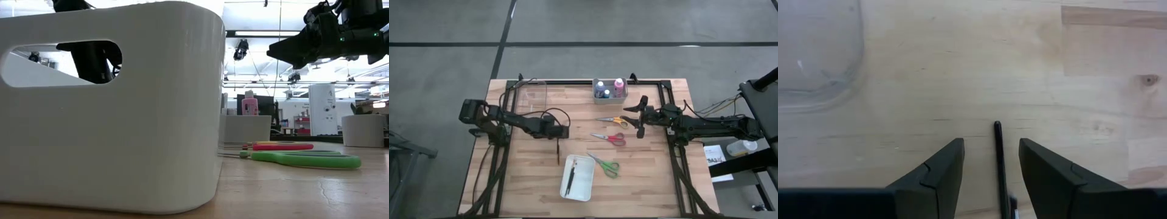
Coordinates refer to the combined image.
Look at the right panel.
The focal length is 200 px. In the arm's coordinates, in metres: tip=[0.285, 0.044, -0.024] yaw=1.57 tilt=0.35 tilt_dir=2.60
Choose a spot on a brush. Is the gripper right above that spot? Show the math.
Brush: pixel (999, 159)
Spot straight below the gripper: (992, 145)
Error right in the image ≈ 0.004 m
Error up in the image ≈ -0.008 m
Image right, in the arm's axes = (cos(yaw), sin(yaw)) = (cos(1.57), sin(1.57)) = (0.001, 1.000)
Image up, in the arm's axes = (-sin(yaw), cos(yaw)) = (-1.000, 0.001)
Move = error right × image right + error up × image up = 0.004 × (0.001, 1.000) + (-0.008) × (-1.000, 0.001) = (0.008, 0.004) m
Target = tip + move = (0.285, 0.044) + (0.008, 0.004) = (0.293, 0.048) m
Distance to move = √(0.008² + 0.004²) = 0.009 m
Lined up (within 0.02 m)? 0.009 < 0.02, so yes
